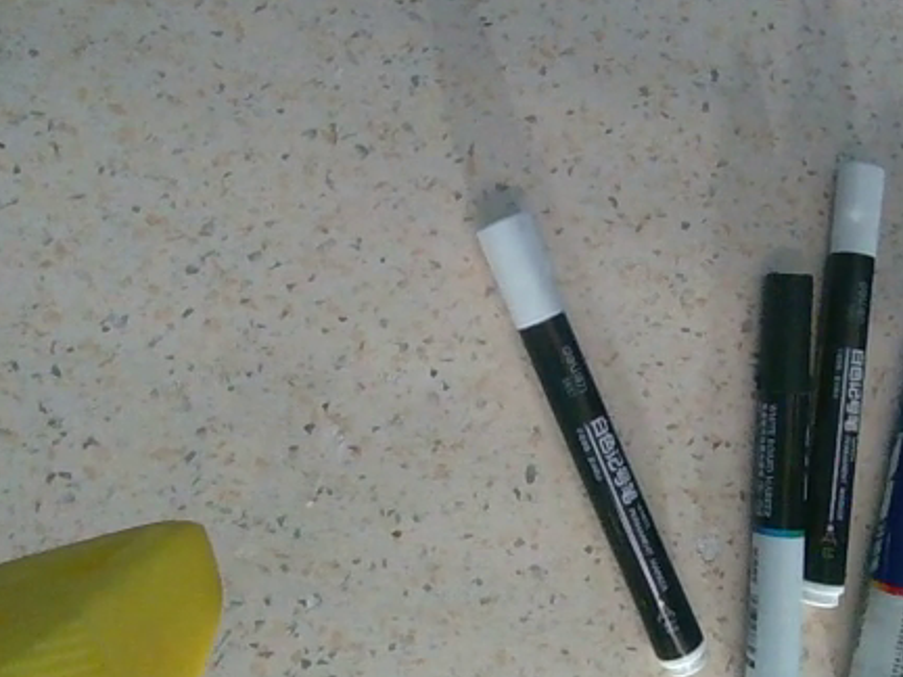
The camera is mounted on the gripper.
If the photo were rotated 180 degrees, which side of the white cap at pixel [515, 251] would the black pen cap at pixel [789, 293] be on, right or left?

left

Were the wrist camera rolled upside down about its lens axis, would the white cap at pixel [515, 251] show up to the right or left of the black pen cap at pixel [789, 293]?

right

